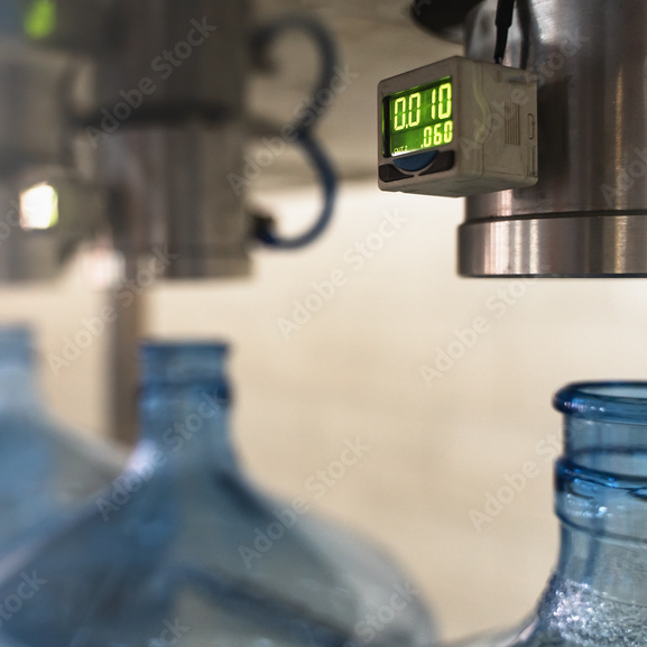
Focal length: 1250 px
Need depth of the spot at pixel [609, 434] from the camera.
Answer:
21.6 inches.
What's the distance to the stainless steel cylinder at [173, 38] from the camera position?
Answer:
28.7 inches.
From this vantage point, how far off is the black cable at [306, 129]?
Answer:
32.6 inches.
Tell me the distance from the viewpoint to the spot at pixel [579, 450].
Answer:
21.9 inches.
Which is farther away in this picture, the spot at pixel [397, 290] or the spot at pixel [506, 395]?
Answer:
The spot at pixel [397, 290].
Please determine how far apart the black cable at [306, 129] and the stainless steel cylinder at [173, 38] are.
Answer:
5.4 inches.
